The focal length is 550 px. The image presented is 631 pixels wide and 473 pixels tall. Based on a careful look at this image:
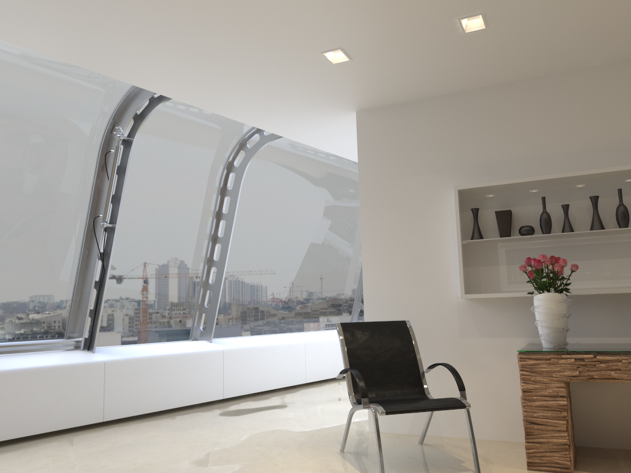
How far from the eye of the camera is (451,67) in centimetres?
426

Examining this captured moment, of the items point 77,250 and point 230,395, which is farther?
point 230,395

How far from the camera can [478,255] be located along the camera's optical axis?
4359 mm

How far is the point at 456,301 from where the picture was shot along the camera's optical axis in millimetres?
4558

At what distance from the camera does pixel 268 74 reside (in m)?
4.29

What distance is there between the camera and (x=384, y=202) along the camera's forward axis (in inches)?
194

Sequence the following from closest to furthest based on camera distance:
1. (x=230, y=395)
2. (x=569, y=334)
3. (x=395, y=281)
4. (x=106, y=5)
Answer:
(x=106, y=5)
(x=569, y=334)
(x=395, y=281)
(x=230, y=395)

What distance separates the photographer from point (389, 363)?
4.15m

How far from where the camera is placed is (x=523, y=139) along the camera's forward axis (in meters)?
4.47

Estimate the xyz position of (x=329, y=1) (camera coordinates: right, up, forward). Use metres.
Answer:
(0.09, 1.42, 3.30)

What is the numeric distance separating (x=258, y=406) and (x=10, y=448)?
2533 mm

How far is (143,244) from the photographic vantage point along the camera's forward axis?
6.06m

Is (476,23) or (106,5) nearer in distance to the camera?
(106,5)

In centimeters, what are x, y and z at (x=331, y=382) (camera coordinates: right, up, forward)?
(23, -216, 811)

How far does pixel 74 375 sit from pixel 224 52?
3.28 meters

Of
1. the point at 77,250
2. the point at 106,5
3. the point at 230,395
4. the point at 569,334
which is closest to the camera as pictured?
the point at 106,5

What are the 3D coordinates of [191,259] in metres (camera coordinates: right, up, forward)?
(-1.49, -0.28, 6.61)

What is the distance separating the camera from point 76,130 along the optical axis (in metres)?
5.23

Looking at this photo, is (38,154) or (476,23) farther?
(38,154)

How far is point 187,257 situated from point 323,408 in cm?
237

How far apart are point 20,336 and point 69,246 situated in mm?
952

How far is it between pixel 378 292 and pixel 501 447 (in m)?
1.56

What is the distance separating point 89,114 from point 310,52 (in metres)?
2.50
